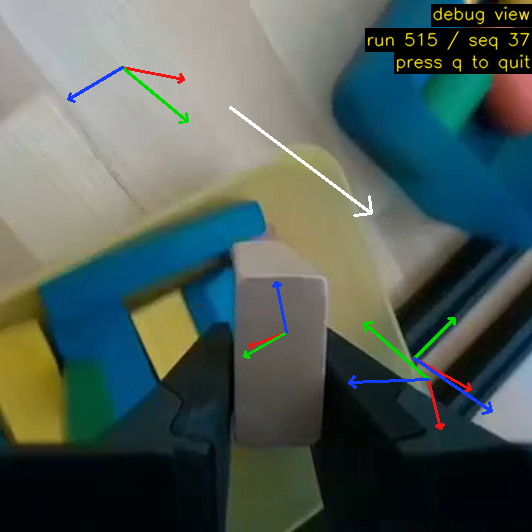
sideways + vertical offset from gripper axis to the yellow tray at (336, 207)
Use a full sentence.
To face the yellow tray at (336, 207) head-on, the hand should translate 3.0 centimeters right and 1.3 centimeters up.
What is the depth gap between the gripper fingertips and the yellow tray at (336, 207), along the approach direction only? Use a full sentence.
Moving straight along its axis, the tool tip reaches the level of the yellow tray at (336, 207) after 7.5 centimeters.
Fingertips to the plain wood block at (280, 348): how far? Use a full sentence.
Measured at the fingertips, my distance to the plain wood block at (280, 348) is 3.0 centimeters.
